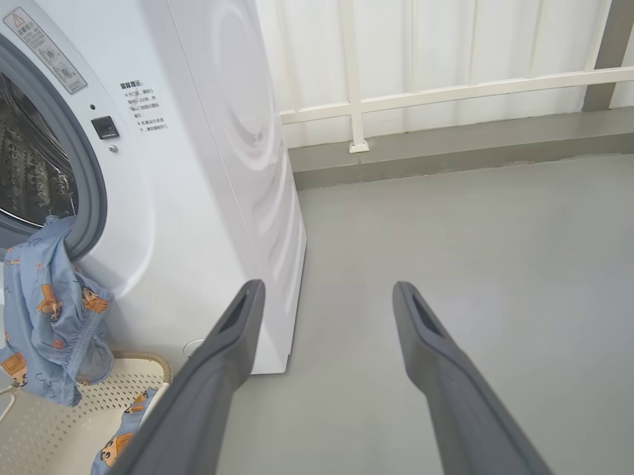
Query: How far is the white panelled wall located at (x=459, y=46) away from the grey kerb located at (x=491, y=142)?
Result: About 33.2 centimeters apart.
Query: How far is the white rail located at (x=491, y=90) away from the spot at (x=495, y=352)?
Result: About 96.8 centimeters apart.
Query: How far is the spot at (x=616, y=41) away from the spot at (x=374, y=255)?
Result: About 111.1 centimeters apart.
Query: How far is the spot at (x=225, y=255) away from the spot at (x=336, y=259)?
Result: About 46.6 centimeters apart.
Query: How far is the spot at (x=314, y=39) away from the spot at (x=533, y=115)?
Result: About 88.4 centimeters apart.
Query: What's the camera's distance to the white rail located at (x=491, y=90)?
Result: It's 114.2 centimeters away.
